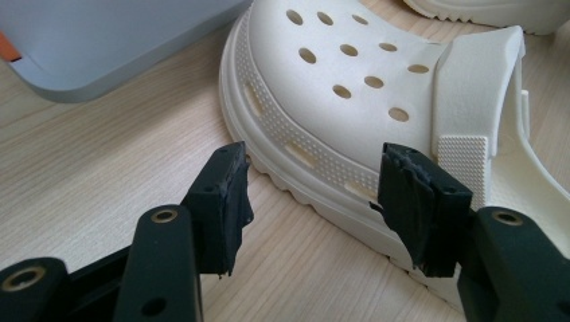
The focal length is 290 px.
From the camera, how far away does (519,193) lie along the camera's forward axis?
17.9cm

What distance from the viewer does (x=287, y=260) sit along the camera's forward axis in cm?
16.3

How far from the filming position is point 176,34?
18.6 centimetres

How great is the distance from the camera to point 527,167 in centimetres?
17.0

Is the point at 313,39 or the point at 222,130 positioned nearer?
the point at 313,39

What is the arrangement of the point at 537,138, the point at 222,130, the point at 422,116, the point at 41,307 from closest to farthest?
the point at 41,307 → the point at 422,116 → the point at 222,130 → the point at 537,138

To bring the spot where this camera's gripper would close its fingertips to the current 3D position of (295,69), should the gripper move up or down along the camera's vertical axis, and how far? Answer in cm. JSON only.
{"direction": "up", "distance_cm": 4.6}

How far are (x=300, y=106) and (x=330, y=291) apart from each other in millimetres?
104

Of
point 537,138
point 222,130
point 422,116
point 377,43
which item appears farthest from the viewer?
point 537,138

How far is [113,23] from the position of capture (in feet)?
0.586

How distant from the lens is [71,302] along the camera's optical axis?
0.060 meters

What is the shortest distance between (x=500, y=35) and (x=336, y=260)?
0.137m

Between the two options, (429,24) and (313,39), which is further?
(429,24)

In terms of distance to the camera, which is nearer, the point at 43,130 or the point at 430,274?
the point at 430,274

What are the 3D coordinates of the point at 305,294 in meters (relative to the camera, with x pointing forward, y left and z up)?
(0.159, -0.011, -0.073)

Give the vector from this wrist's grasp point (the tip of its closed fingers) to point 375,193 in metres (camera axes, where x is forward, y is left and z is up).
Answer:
(0.033, -0.035, -0.014)

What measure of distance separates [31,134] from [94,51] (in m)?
0.057

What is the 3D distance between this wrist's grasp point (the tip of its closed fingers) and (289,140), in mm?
41

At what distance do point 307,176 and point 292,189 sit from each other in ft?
0.051

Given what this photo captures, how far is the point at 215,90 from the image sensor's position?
191 millimetres

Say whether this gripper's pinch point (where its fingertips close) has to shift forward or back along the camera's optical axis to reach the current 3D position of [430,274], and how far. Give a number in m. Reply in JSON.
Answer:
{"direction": "back", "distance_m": 0.032}

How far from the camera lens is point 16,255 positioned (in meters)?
0.130

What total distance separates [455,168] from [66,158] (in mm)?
186

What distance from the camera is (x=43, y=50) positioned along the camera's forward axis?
0.158 m

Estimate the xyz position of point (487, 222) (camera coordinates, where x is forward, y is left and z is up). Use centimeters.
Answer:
(6.6, -4.6, -1.4)

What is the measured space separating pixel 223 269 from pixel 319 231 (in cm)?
10.4

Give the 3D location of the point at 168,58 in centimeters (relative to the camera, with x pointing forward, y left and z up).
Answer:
(19.0, 7.6, 6.7)
